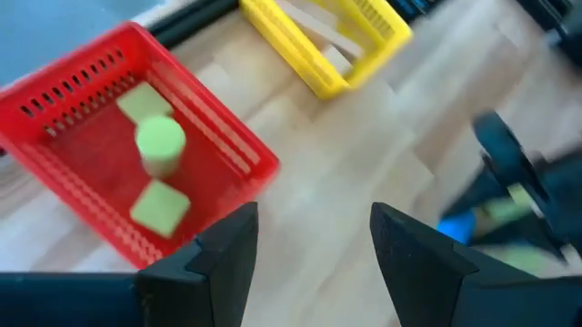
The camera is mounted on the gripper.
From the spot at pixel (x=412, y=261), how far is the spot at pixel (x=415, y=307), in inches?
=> roughly 0.5 in
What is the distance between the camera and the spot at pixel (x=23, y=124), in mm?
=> roughly 193 mm
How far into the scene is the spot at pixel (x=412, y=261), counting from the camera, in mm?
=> roughly 80 mm
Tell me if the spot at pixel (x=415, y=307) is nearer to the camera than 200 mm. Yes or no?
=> yes
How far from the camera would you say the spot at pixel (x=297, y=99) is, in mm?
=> roughly 304 mm
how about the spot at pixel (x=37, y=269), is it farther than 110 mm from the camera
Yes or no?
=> yes
